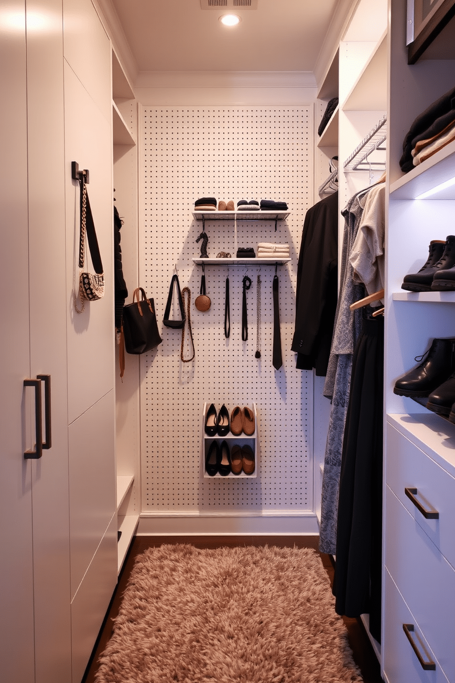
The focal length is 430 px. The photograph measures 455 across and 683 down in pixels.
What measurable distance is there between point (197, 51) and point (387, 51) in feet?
4.62

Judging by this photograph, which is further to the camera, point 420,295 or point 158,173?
point 158,173

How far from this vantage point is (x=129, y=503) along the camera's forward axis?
2928mm

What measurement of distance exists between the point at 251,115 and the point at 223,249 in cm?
88

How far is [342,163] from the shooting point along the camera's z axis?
2.17 metres

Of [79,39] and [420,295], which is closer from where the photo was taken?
[420,295]

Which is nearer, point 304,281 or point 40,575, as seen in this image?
point 40,575

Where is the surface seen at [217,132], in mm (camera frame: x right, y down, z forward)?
(-65, -1361, 2804)

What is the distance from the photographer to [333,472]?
6.83ft

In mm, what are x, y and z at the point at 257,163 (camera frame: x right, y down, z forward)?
(196, -1168, 2820)

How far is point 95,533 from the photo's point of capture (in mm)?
1840

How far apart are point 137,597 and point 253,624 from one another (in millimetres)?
608

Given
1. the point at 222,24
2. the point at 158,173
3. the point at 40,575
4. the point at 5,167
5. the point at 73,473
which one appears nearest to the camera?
the point at 5,167

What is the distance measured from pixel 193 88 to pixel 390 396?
236cm

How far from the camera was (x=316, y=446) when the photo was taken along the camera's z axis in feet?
9.50

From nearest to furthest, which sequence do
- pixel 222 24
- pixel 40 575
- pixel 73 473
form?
pixel 40 575 < pixel 73 473 < pixel 222 24

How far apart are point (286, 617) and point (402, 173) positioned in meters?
1.98

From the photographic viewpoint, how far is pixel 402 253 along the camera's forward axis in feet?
4.88

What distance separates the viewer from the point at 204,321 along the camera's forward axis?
2892 millimetres

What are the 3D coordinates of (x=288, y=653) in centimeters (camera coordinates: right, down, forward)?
(26, 131, 184)

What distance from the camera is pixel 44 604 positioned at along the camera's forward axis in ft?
4.21

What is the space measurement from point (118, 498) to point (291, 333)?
4.85 feet

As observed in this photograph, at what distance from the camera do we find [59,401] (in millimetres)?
1445
